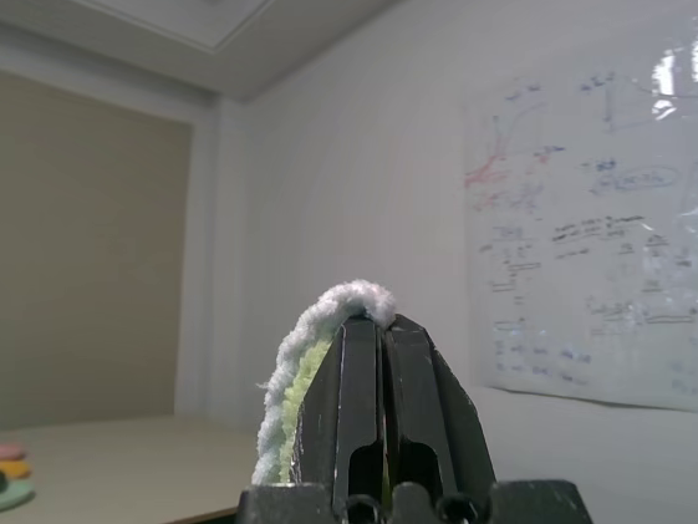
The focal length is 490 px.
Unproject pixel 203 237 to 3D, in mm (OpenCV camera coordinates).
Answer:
(-817, -137, 2713)

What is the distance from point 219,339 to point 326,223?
950 mm

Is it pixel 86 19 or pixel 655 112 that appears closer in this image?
pixel 655 112

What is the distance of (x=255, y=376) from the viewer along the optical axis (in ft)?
8.04

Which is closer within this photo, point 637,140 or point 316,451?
point 316,451

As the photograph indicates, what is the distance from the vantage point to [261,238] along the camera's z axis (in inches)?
100.69

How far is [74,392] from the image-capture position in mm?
2167

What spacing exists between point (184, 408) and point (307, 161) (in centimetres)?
143.5

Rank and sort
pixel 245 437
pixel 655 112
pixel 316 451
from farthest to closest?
pixel 245 437 → pixel 655 112 → pixel 316 451

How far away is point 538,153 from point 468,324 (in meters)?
0.56

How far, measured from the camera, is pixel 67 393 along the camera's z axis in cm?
214.5

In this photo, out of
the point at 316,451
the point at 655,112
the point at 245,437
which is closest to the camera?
the point at 316,451

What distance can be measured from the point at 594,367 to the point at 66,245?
7.207 feet

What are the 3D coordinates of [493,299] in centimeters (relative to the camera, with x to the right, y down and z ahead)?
(44.3, 11.7, 153.1)

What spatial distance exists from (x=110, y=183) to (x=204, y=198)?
20.27 inches

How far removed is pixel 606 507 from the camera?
1234mm

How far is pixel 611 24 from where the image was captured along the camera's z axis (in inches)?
54.44

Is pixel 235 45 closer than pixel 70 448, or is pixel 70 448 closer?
pixel 70 448

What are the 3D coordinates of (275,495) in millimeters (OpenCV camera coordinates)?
(-10, 31, 64)

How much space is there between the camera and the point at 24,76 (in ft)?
7.16

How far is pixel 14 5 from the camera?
6.579ft

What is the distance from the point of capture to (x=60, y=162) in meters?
2.25

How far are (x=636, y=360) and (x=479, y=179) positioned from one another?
70.0 cm
